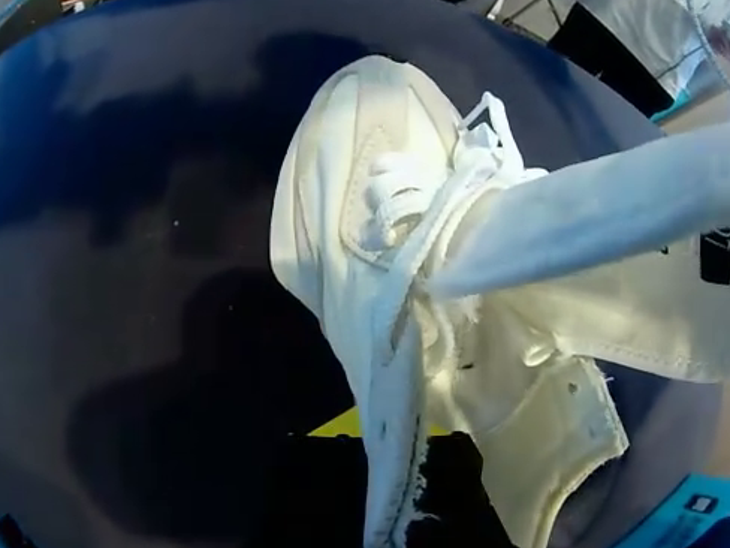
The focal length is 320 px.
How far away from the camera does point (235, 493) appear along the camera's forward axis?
0.134 m

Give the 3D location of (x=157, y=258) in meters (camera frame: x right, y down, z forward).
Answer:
(-0.118, -0.010, 0.152)

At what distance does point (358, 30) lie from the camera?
217 mm

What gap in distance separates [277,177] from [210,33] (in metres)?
0.171

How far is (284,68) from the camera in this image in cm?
19.3

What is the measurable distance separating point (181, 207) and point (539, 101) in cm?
32.5

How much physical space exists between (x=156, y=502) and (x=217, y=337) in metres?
0.117

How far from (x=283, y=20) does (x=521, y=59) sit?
0.253 metres

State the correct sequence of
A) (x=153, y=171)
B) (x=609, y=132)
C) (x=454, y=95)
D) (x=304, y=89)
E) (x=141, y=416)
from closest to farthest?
(x=141, y=416) → (x=153, y=171) → (x=304, y=89) → (x=454, y=95) → (x=609, y=132)

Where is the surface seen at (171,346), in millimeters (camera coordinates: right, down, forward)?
(-105, 38, 145)

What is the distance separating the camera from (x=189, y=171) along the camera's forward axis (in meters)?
0.165

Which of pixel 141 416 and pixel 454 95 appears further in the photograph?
pixel 454 95

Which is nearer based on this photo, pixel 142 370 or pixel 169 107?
pixel 142 370

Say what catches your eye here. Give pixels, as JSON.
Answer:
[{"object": "tongue", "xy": [623, 208]}]

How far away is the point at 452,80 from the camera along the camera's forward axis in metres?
0.225

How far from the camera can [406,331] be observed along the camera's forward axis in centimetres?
7.4

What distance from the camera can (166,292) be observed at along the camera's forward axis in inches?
5.89

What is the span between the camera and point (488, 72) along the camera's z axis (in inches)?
9.44
